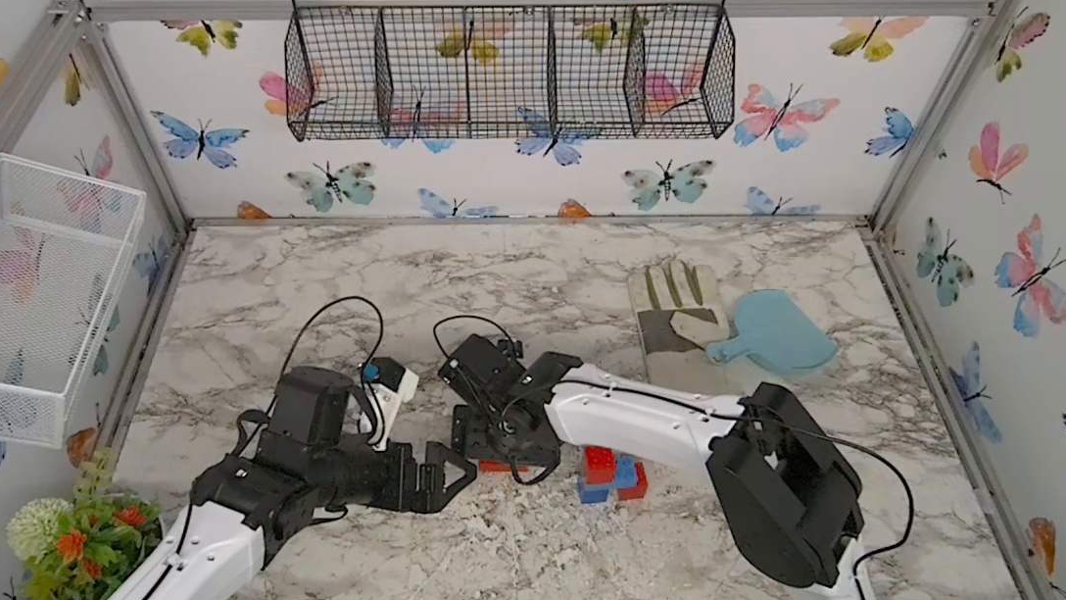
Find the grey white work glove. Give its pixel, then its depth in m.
(692, 295), 1.123 m
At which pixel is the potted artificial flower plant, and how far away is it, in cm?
(75, 551), 69.1 cm
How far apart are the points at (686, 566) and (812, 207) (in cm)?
68.5
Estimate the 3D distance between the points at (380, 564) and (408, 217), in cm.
59.9
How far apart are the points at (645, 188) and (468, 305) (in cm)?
36.5
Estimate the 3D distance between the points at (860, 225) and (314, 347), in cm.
92.3
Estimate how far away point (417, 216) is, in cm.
126.8
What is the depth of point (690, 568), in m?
0.876
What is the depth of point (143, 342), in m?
1.141
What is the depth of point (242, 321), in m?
1.106
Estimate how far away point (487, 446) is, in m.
0.848
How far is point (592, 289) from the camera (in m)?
1.145
